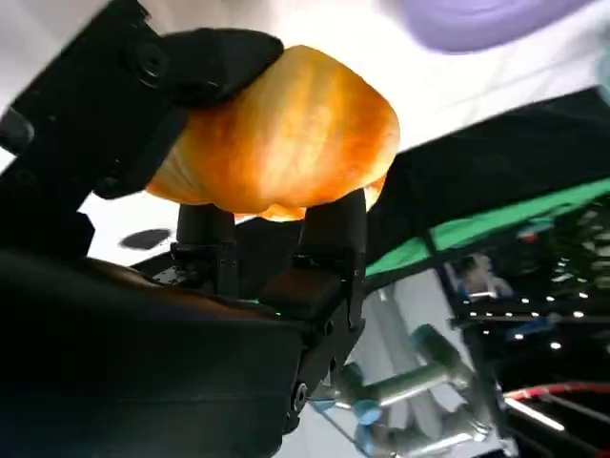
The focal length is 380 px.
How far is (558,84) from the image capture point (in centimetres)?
43.3

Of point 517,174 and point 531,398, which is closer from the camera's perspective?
point 517,174

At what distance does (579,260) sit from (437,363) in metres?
3.160

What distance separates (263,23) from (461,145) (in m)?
0.692

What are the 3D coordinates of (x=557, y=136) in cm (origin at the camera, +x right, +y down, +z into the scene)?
(54.1, -20.6, 79.5)

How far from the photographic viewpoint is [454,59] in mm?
291

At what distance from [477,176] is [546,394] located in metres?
4.638

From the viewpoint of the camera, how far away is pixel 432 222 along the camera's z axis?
29.15 inches

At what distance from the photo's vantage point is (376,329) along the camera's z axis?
63.94 inches

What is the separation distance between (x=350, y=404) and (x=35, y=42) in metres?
1.185

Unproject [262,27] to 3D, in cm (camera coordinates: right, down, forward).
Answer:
(-2.2, -10.7, 19.3)

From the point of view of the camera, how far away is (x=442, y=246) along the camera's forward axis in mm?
874

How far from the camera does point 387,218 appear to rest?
744mm

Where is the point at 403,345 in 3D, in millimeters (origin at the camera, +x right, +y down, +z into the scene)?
(411, 475, 1561)

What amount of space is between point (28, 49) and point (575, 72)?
0.504 metres

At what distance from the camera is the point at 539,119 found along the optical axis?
80.4 centimetres

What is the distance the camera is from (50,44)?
0.566 feet

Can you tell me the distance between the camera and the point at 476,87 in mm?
359

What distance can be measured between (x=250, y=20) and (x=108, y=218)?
0.229 m

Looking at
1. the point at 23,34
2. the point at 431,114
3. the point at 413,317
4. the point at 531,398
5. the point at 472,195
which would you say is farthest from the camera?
the point at 531,398

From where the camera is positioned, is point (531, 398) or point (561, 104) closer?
point (561, 104)

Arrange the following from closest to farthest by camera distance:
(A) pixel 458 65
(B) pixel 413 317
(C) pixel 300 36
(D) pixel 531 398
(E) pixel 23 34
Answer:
(E) pixel 23 34, (C) pixel 300 36, (A) pixel 458 65, (B) pixel 413 317, (D) pixel 531 398

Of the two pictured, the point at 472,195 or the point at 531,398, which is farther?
the point at 531,398
